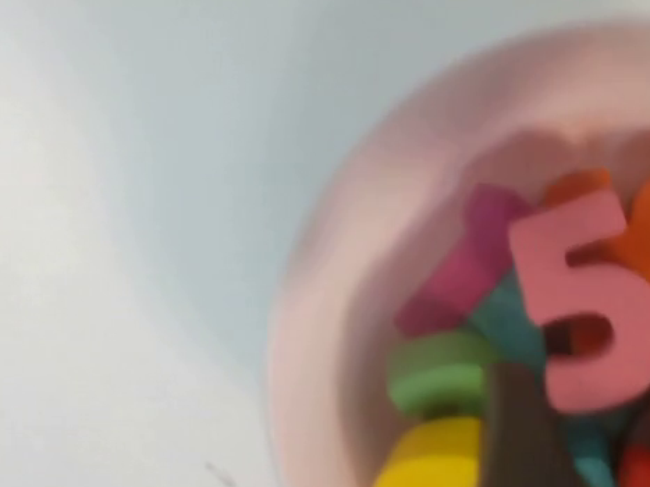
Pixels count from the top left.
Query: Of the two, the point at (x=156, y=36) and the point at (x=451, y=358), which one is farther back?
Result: The point at (x=156, y=36)
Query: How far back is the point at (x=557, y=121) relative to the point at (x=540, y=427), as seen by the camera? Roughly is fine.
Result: 7 cm
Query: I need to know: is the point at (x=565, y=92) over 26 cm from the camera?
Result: No
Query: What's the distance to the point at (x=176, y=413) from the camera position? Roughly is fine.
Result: 20 cm
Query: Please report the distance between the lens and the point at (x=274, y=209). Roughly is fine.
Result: 19 cm
